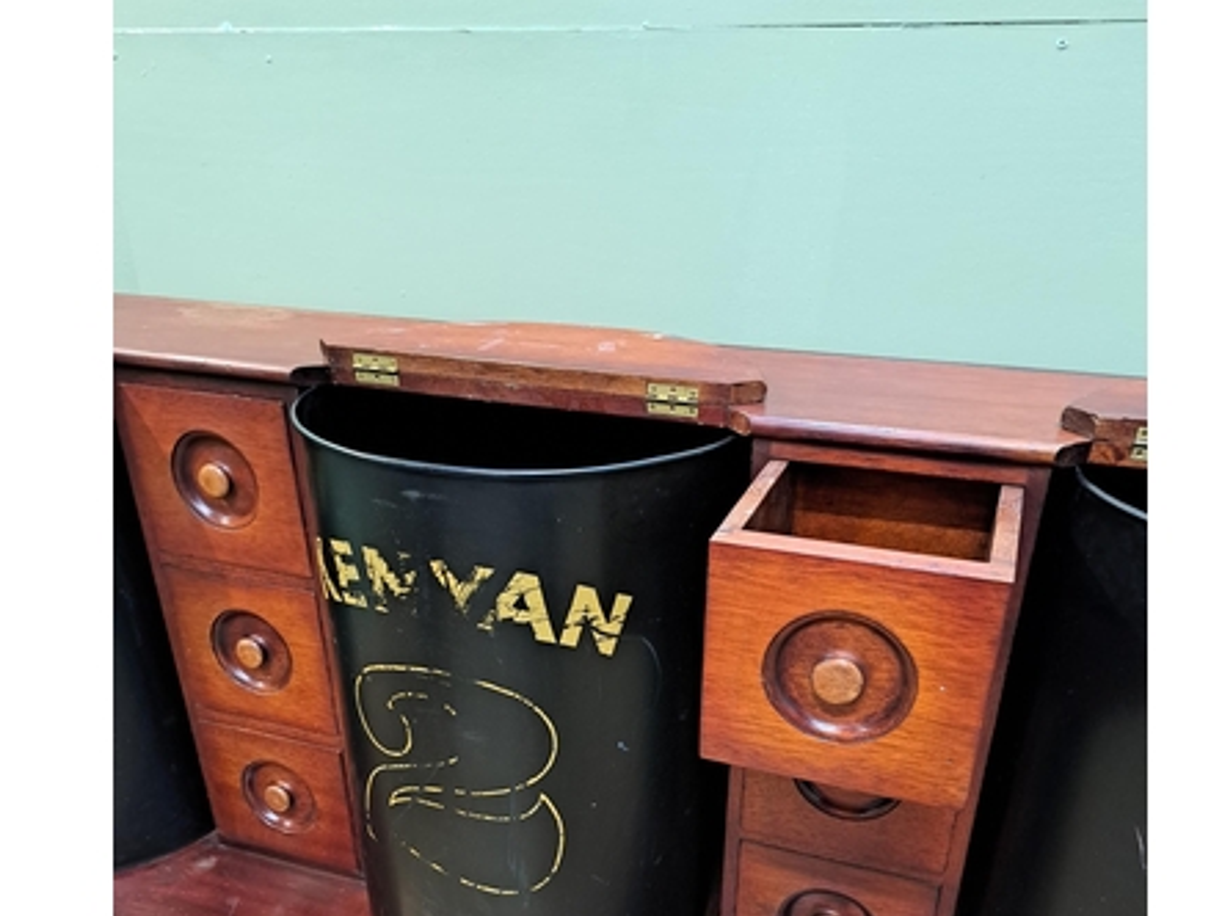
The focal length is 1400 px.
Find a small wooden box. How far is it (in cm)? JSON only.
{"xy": [859, 627], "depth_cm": 81.9}
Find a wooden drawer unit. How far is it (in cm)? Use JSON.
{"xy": [244, 611], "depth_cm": 113.7}
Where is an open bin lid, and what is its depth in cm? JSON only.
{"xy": [558, 368], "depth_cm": 94.2}
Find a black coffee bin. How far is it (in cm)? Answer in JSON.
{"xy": [1068, 856], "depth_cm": 91.6}
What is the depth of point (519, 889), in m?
1.027
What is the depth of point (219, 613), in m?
1.147
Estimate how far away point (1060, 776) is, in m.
0.911
